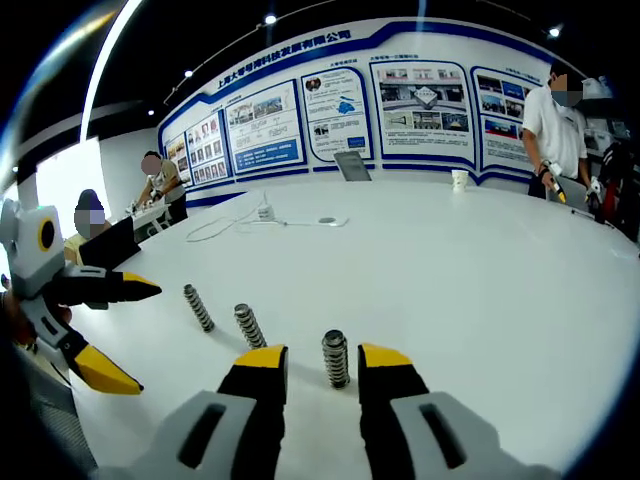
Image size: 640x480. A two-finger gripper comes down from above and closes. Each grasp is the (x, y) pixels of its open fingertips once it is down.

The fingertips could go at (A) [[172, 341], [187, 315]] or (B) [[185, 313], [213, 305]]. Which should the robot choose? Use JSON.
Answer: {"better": "B", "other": "finger_hits_object"}

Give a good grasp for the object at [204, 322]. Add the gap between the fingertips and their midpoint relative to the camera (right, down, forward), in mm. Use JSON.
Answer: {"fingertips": [[192, 321], [205, 298]], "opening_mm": 39, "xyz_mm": [-133, 67, 191]}

